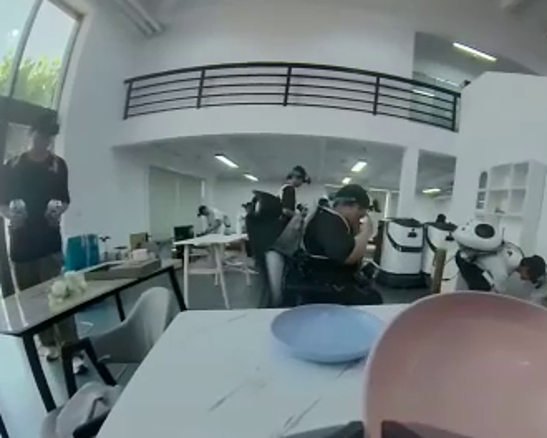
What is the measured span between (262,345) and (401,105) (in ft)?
16.11

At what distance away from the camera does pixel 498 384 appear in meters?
0.08

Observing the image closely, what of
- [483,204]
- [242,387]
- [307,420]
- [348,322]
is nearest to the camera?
[307,420]

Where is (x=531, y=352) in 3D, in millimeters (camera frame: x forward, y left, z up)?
(86, -160, -76)

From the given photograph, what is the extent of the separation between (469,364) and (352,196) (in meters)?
1.46

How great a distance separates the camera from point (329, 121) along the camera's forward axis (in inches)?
166.81

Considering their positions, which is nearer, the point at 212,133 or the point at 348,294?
the point at 348,294

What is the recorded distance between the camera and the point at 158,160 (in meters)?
6.28

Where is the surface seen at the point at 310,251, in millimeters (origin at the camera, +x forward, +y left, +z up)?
(1400, -201, -175)

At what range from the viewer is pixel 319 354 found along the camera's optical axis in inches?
14.92

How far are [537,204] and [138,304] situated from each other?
3346 millimetres

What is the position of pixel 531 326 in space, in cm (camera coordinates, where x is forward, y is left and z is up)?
(9.5, -16.4, -5.9)

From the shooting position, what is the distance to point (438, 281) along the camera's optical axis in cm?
289.8

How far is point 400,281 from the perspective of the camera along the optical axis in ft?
10.64

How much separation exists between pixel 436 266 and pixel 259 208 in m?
2.80

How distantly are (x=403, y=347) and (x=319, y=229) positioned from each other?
51.05 inches

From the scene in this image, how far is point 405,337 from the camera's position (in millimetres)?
112

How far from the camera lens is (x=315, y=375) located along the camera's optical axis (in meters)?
0.36

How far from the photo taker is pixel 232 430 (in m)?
0.25

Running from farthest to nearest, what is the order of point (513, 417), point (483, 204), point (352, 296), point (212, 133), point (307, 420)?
point (212, 133) → point (483, 204) → point (352, 296) → point (307, 420) → point (513, 417)

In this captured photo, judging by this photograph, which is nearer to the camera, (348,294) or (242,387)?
(242,387)

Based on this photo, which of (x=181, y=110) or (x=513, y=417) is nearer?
(x=513, y=417)

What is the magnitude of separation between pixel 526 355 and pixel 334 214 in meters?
1.34
